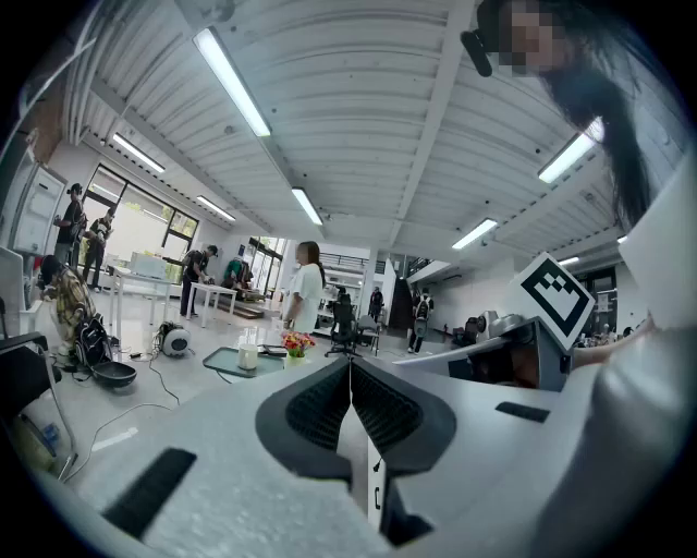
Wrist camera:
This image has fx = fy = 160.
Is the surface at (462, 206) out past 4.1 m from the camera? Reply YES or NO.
NO
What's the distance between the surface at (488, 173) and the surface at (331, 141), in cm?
roughly 206.2 cm
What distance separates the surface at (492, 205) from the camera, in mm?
2054 mm, roughly.
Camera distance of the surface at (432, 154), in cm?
It's about 158.8 cm away.
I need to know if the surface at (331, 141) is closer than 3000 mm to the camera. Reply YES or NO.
YES
